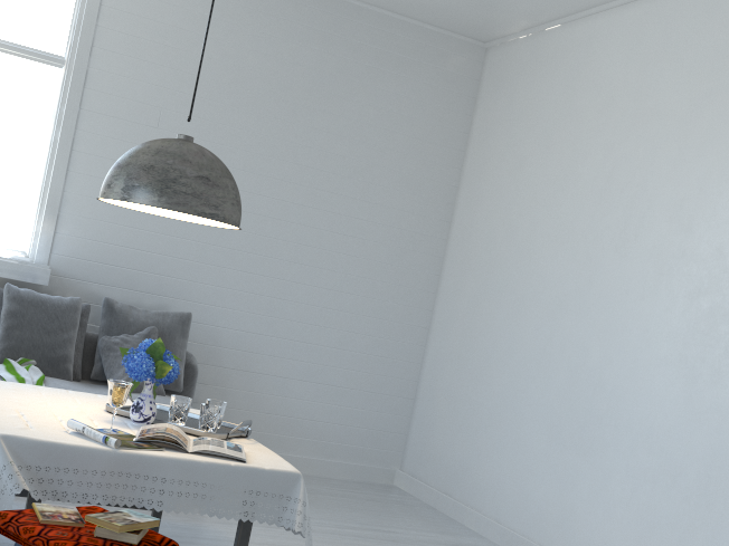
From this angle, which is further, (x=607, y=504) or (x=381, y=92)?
(x=381, y=92)

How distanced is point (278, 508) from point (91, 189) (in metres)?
4.01

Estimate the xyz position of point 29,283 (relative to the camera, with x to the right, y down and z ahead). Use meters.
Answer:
(-2.34, 0.07, 6.86)

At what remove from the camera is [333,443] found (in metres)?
7.84

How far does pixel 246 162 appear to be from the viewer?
7.45 m

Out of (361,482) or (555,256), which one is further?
(361,482)

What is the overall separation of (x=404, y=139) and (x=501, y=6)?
1314mm

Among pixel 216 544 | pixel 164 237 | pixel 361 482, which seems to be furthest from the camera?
pixel 361 482

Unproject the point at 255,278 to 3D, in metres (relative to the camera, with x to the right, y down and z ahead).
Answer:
(-0.83, 0.04, 7.52)

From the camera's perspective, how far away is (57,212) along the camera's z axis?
6.91m

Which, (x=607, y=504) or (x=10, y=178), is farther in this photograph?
(x=10, y=178)

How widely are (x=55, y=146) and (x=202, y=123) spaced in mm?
1070

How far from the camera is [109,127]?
7033mm

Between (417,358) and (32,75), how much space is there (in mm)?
3644

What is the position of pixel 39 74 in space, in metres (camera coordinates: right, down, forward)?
(-2.26, -1.38, 6.90)

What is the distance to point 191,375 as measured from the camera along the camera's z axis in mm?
6908

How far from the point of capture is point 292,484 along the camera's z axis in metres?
3.66

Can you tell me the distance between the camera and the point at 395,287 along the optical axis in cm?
799

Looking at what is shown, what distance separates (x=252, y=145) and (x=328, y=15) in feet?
3.86

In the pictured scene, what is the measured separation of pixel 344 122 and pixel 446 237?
4.16 ft

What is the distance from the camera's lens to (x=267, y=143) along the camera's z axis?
751cm

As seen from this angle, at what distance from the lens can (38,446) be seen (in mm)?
3283

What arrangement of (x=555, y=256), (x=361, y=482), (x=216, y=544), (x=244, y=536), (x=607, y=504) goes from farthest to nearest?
(x=361, y=482)
(x=555, y=256)
(x=607, y=504)
(x=216, y=544)
(x=244, y=536)
